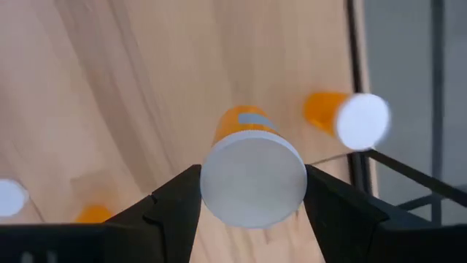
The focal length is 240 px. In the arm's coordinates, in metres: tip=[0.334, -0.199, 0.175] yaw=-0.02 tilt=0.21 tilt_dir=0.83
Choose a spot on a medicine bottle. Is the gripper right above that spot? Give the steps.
Medicine bottle: pixel (252, 172)
Where the gripper would land: (254, 173)
Offset right in the image ~ -0.004 m
Offset up in the image ~ 0.006 m
Image right, in the arm's axes = (cos(yaw), sin(yaw)) = (cos(-0.02), sin(-0.02)) = (1.000, -0.020)
Image up, in the arm's axes = (-sin(yaw), cos(yaw)) = (0.020, 1.000)
Move = offset right * image right + offset up * image up = -0.004 * (1.000, -0.020) + 0.006 * (0.020, 1.000) = (-0.004, 0.006) m
Target = tip + move = (0.334, -0.199) + (-0.004, 0.006) = (0.330, -0.193) m
Length of the move = sqrt((-0.004)**2 + 0.006**2) = 0.007 m
Lined up (within 0.02 m)? 0.007 < 0.02, so yes
